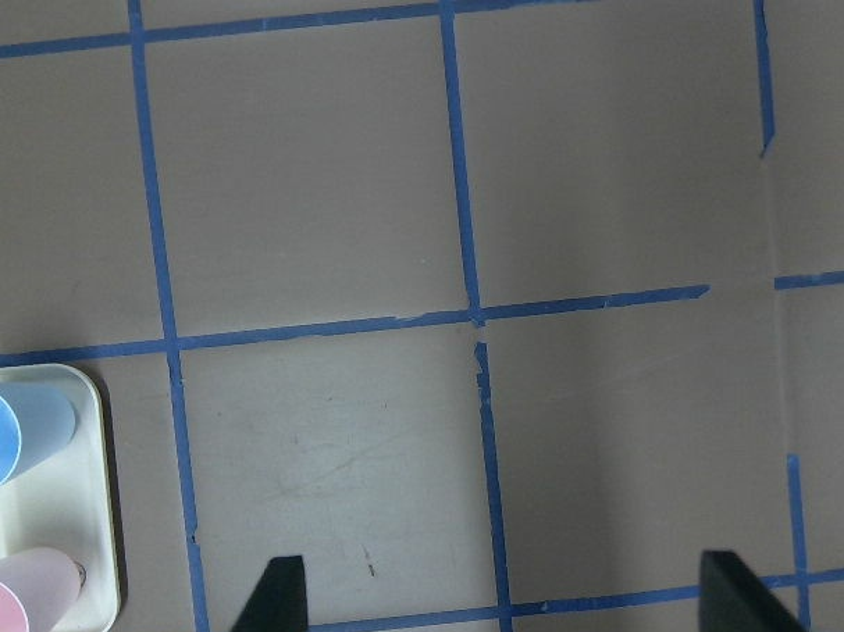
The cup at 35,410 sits 41.9cm from the gripper's fingertips.
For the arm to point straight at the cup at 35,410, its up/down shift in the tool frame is 2.6cm down.
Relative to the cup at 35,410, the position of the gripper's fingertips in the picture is lower.
